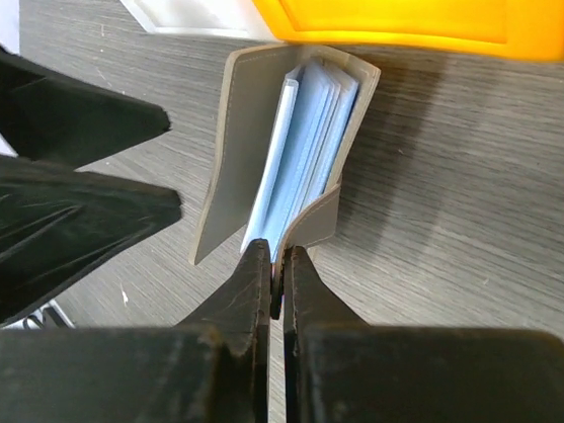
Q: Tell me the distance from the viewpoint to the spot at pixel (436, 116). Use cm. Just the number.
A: 18.3
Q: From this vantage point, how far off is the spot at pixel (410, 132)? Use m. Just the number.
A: 0.192
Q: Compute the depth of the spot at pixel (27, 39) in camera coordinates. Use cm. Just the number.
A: 53.2
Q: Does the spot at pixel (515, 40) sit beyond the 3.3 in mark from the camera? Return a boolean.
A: True
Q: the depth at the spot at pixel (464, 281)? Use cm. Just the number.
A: 18.3
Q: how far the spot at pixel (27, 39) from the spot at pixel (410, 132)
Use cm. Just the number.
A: 53.1
